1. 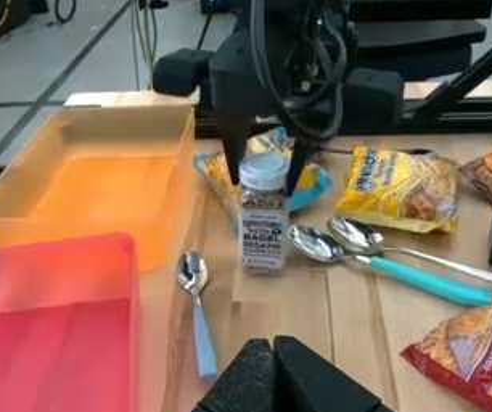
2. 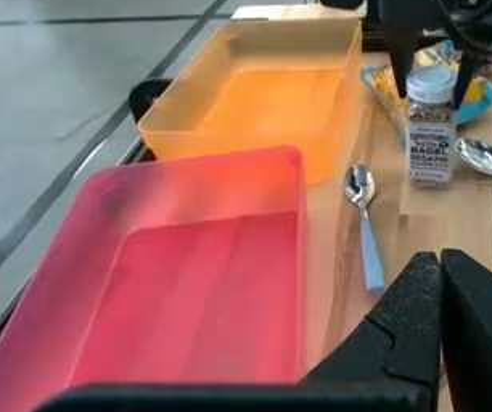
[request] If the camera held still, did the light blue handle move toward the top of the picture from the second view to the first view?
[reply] no
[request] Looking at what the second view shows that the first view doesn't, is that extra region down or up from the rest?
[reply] down
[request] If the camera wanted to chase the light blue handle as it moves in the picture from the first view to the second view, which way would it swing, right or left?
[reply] right
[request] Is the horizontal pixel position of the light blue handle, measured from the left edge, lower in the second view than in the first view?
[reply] no
